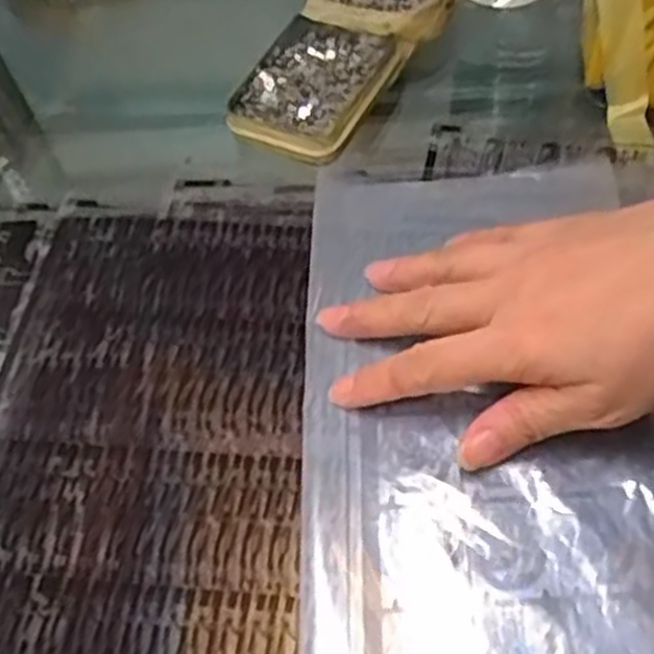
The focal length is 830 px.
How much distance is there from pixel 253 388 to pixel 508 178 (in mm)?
158

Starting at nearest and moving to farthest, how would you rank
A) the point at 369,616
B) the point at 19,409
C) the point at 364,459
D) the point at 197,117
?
the point at 369,616 → the point at 364,459 → the point at 19,409 → the point at 197,117

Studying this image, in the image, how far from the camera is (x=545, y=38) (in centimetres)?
67.6

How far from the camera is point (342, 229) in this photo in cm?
39.1

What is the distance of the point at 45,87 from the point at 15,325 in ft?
1.345

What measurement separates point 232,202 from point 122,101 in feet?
1.198

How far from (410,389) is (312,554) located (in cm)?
7.1

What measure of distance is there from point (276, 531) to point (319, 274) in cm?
12.2

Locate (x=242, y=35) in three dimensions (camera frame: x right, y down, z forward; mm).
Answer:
(-63, -225, 684)

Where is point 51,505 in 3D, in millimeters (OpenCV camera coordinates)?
(-105, 70, 329)

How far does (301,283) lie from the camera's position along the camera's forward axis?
37.7 centimetres

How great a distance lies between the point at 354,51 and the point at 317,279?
0.154 m

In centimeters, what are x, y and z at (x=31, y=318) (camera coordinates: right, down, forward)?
(-12.8, -0.2, 38.5)

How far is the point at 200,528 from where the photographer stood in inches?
12.33

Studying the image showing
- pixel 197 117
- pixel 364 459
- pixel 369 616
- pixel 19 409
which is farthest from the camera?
pixel 197 117

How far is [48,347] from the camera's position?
1.225 ft

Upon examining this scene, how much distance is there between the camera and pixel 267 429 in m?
0.334

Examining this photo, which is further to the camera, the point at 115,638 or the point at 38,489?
the point at 38,489

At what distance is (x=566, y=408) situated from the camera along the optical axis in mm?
282

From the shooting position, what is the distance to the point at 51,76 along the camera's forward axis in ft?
2.401

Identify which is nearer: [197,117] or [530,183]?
[530,183]

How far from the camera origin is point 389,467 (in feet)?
1.032
